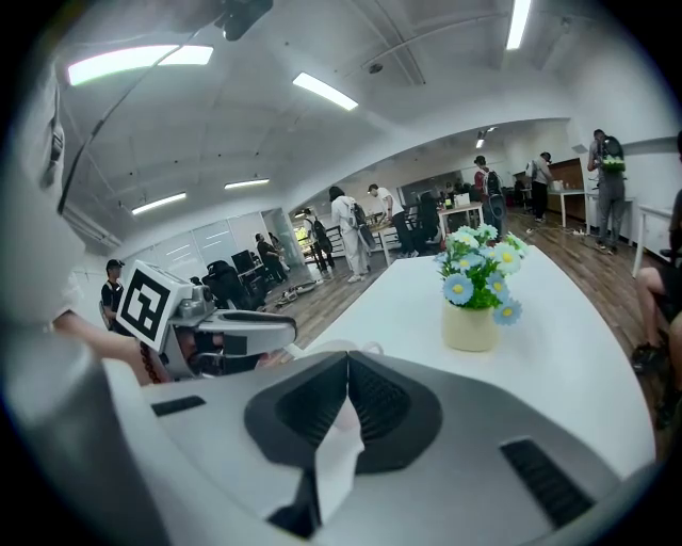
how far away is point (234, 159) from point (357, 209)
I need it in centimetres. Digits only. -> 382.7
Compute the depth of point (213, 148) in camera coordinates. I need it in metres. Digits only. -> 2.560
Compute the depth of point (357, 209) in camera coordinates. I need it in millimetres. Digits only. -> 2510
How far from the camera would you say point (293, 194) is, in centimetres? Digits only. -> 508.2
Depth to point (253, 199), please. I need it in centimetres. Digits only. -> 460.9
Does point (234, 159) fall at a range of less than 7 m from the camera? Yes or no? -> Yes
